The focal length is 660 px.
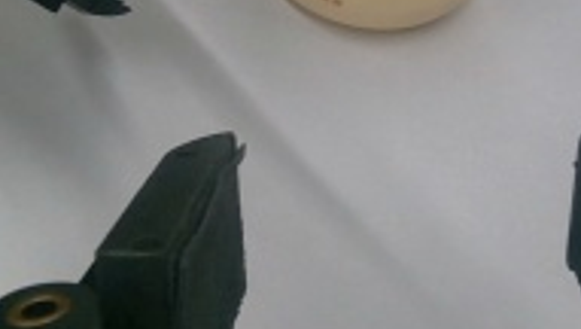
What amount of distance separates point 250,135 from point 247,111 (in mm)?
12

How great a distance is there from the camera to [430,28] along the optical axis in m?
0.289

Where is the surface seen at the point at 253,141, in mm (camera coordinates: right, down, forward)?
(-13, -9, 250)

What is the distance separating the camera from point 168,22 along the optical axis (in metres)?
0.278

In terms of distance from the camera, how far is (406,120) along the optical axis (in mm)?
261

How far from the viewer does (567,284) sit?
228mm

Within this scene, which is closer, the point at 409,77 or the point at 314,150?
the point at 314,150

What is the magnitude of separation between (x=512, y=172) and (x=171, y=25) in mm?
150

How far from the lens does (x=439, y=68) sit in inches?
10.90

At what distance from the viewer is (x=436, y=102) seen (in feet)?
0.876

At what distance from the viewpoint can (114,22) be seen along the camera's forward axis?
0.904 feet

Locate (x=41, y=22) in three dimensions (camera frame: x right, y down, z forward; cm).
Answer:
(-9.9, -5.7, 27.2)

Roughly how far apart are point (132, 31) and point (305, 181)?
0.097m

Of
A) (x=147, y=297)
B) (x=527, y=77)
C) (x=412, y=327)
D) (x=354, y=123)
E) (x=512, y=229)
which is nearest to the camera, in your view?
(x=147, y=297)

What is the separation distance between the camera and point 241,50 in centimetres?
27.3

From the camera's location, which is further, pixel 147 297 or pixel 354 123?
pixel 354 123

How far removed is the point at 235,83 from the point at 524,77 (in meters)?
0.124

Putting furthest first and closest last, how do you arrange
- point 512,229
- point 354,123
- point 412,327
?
point 354,123, point 512,229, point 412,327

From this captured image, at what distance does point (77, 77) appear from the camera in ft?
0.850

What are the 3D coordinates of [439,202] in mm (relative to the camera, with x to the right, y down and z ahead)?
(55, 14, 241)

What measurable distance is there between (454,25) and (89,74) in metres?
0.157
